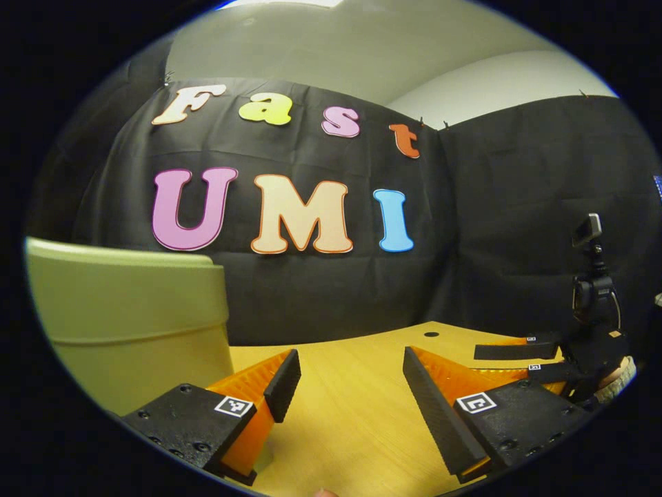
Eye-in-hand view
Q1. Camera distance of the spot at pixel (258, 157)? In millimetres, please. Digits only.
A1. 657

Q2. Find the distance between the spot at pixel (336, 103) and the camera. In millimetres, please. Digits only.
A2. 839

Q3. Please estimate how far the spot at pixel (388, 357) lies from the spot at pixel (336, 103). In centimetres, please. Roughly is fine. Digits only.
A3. 117

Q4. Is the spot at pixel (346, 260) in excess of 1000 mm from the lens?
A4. No.

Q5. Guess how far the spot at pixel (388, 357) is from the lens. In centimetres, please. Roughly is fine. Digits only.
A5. 51

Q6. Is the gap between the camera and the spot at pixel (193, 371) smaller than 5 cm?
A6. No.

